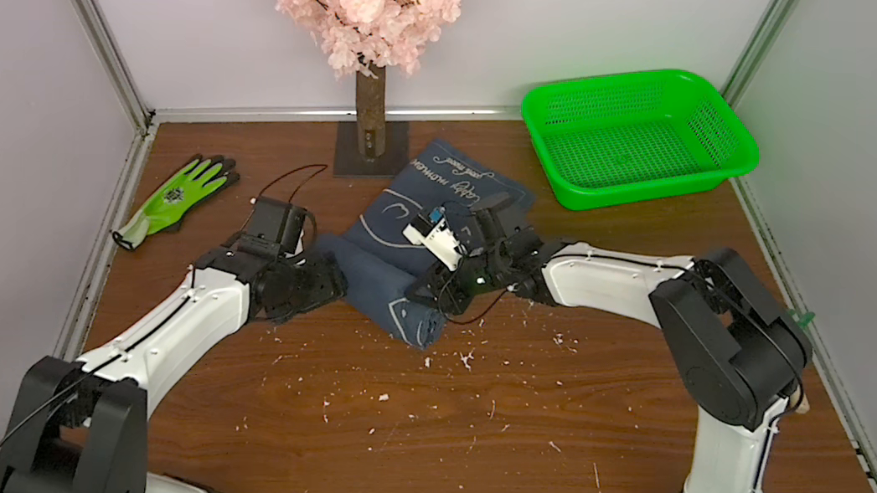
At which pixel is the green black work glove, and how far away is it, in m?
(206, 175), 1.115 m
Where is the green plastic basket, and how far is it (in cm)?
(642, 136), 118.9 cm
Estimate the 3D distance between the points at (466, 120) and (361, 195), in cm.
29.5
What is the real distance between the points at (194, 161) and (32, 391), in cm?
72.5
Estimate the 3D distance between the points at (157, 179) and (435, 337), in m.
0.61
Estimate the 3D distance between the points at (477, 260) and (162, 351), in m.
0.44
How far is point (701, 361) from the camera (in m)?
0.51
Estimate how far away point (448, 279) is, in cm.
82.0
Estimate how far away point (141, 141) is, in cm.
125.3
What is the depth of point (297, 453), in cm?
82.9
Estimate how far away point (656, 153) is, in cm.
116.6
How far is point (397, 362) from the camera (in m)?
0.90
